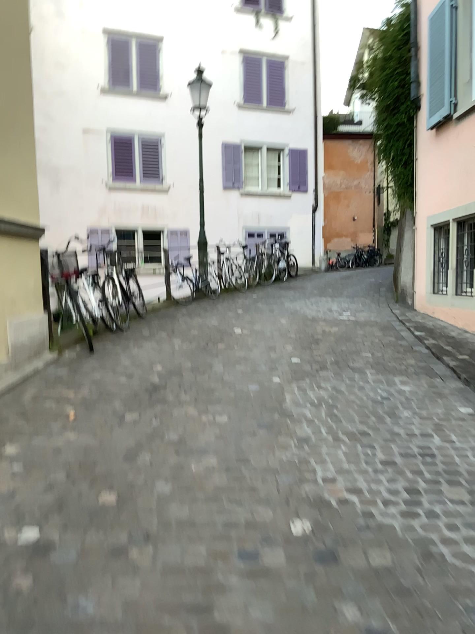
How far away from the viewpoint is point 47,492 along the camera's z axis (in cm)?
251

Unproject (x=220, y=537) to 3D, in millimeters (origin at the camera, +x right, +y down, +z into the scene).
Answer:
(-68, 946, 2197)

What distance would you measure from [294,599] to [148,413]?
1856mm

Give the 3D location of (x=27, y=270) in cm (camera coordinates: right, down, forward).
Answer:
(-184, -35, 464)

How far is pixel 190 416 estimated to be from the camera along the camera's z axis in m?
3.47

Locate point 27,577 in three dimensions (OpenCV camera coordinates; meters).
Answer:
(-0.77, 0.98, 1.94)

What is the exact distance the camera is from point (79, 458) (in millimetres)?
2855

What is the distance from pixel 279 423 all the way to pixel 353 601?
1.58 m

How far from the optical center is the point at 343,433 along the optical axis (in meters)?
3.23

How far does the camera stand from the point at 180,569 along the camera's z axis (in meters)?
1.99

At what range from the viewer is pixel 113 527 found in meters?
2.24

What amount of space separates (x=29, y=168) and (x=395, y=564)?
4.13 metres

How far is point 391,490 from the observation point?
101 inches

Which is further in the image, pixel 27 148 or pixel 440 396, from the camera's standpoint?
pixel 27 148

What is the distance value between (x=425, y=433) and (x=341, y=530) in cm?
123

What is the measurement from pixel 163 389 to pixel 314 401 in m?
1.13

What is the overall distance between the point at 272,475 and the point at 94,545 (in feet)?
3.17

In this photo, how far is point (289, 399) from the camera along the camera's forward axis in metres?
3.83

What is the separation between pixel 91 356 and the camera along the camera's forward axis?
4793 millimetres
